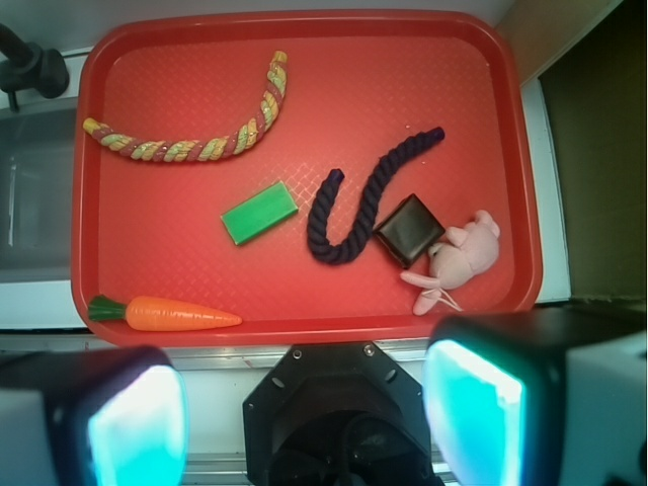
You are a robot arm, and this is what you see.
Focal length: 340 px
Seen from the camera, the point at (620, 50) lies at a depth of 21.1 cm.
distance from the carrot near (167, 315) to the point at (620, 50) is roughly 39.6 cm
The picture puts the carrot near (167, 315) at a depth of 25.4 cm.
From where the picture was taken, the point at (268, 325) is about 26.9 cm away.
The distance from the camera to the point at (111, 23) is 28.4 cm.
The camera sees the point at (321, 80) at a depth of 29.2 cm.
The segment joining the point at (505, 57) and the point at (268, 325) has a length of 32.1 cm.
